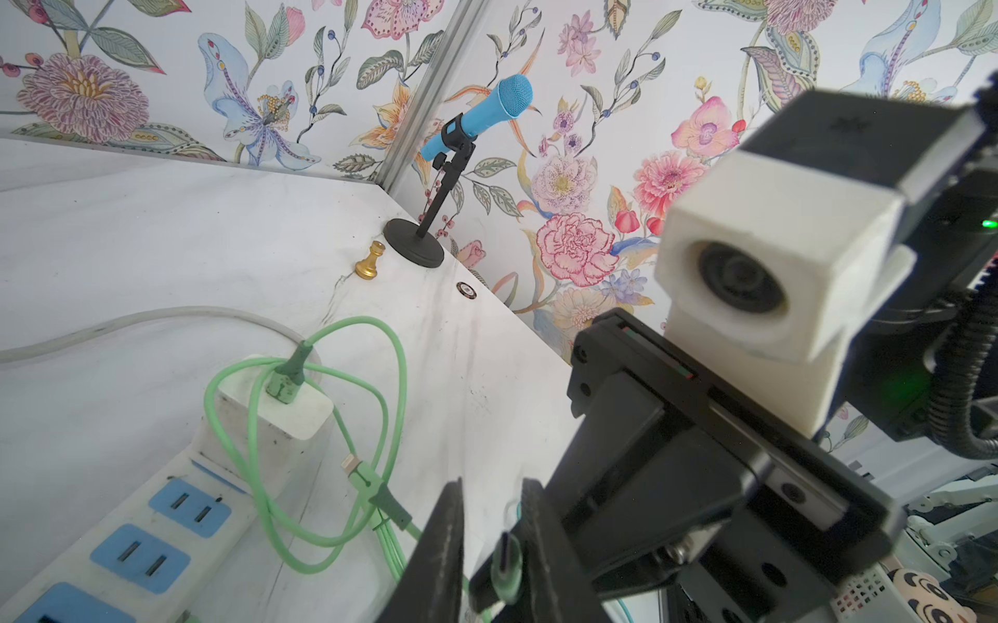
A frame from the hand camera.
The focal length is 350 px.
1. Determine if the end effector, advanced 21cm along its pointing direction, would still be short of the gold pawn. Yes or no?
Yes
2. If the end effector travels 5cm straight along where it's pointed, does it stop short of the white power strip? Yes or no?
No
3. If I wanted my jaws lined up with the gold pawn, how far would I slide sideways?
Left 16.7cm
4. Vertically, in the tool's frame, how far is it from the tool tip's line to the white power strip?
Down 7.7cm
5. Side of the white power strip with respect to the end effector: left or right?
Left
